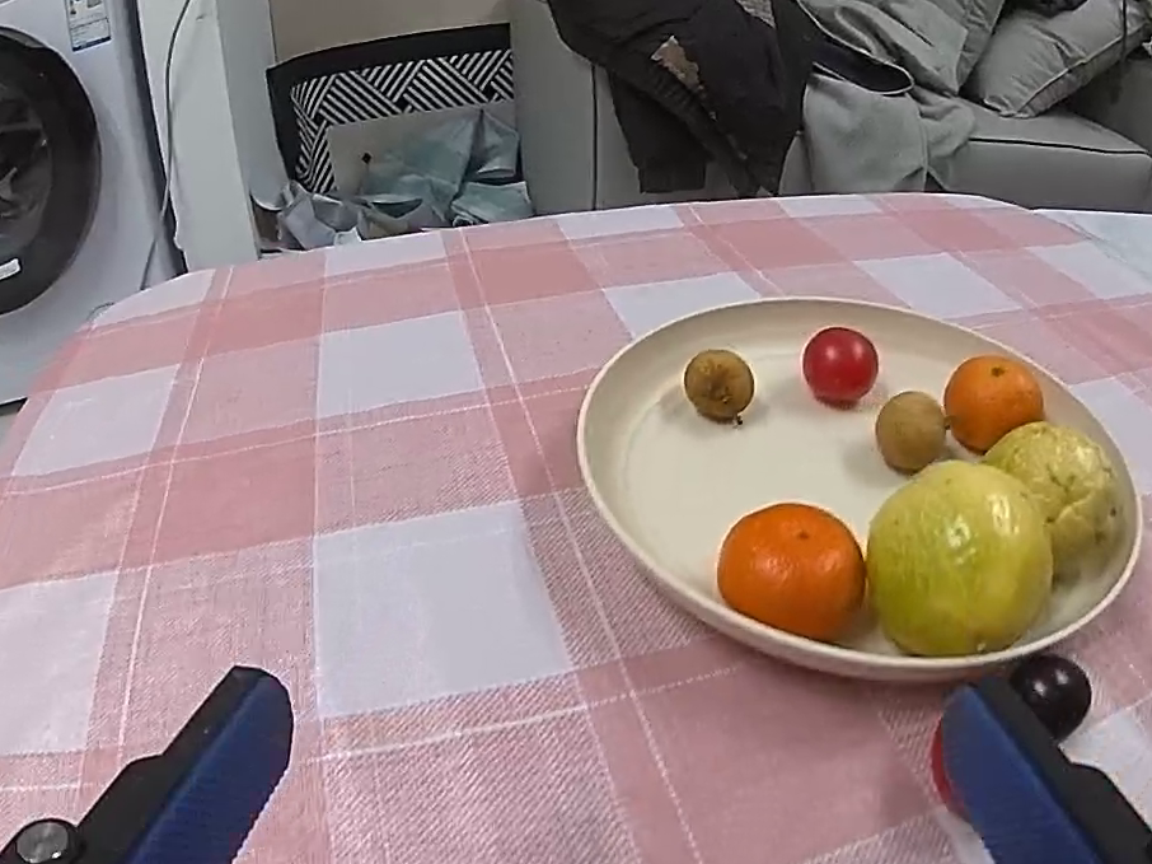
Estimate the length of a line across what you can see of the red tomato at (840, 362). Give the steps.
Physical span ~ 3.1 cm
Edges: (840, 327), (840, 406)
Span in the image = 406 - 327 = 79 px
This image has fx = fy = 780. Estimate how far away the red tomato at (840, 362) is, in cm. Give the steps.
Depth = focal length * physical span / span in the image = 780 * 3.1 / 79 = 30.6 cm
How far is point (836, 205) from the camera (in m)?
0.512
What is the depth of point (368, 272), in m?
0.423
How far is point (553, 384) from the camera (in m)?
0.328
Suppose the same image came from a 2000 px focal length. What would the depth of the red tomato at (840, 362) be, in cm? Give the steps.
Depth = focal length * physical span / span in the image = 2000 * 3.1 / 79 = 78.5 cm
